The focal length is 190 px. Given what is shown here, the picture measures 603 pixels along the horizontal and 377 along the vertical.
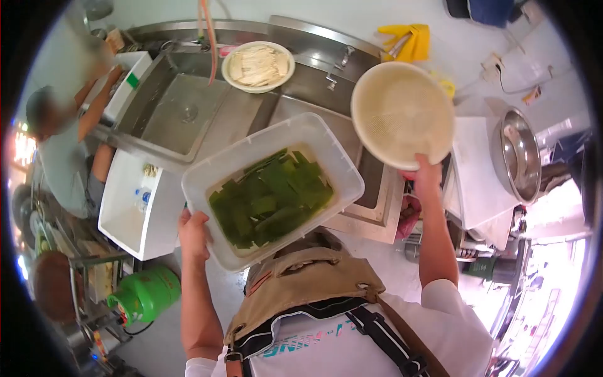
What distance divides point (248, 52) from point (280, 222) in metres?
0.587

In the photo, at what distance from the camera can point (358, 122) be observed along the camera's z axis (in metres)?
0.457

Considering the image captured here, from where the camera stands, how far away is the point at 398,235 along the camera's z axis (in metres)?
1.197

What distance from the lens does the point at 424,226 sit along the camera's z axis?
0.360m

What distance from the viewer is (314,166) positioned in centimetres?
58.9

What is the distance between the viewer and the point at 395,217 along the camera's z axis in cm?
62.7

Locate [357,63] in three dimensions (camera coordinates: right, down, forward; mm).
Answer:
(230, -498, 669)

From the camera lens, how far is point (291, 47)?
2.210ft

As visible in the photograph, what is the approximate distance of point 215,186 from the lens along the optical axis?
0.496 meters

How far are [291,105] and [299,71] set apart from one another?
21.1cm

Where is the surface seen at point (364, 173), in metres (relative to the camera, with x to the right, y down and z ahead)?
(0.272, -0.046, 0.821)

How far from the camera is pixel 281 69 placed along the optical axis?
57.4 cm

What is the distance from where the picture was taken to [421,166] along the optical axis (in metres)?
0.371

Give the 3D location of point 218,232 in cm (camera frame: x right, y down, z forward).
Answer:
(-20.6, 12.0, 43.3)
